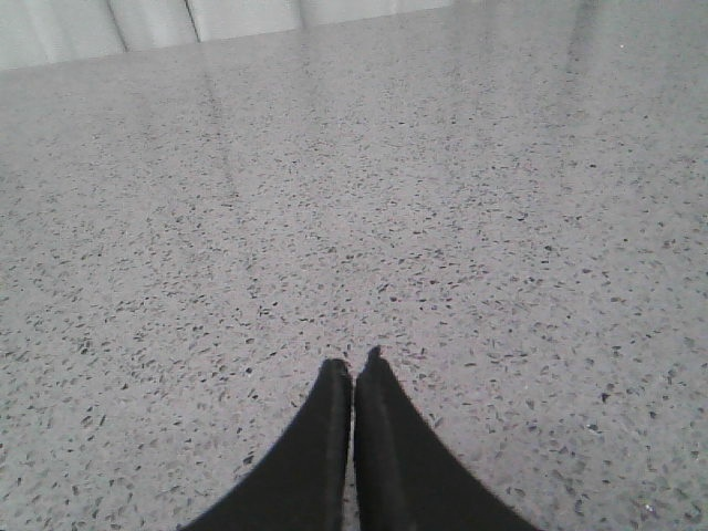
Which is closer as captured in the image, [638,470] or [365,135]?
[638,470]

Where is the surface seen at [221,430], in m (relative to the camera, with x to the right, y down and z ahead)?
(-0.039, 0.056, 0.163)

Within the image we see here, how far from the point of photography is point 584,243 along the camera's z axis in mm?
215

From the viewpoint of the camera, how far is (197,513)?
0.143 metres

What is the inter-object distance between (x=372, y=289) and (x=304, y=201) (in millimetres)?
79

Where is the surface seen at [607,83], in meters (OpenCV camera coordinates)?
(0.161, -0.102, 0.350)

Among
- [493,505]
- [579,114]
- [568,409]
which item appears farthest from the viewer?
[579,114]

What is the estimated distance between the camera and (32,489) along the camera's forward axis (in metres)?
0.155

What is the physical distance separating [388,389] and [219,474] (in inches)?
3.10

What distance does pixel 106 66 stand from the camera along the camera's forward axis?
51.9cm

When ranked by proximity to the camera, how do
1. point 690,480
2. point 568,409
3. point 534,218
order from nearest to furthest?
point 690,480
point 568,409
point 534,218

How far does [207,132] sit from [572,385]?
0.280m

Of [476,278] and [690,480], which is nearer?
[690,480]

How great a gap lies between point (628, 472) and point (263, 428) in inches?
3.88

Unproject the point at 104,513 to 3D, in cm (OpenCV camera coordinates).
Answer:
(-6.6, 7.2, 14.6)

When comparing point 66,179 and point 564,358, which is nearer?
point 564,358

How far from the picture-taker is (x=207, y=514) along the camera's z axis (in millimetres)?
63

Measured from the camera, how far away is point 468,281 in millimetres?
205

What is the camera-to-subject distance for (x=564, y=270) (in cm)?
20.4

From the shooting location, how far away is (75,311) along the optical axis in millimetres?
219

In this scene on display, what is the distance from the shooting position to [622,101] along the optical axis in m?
0.325

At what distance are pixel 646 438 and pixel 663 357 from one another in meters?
0.031
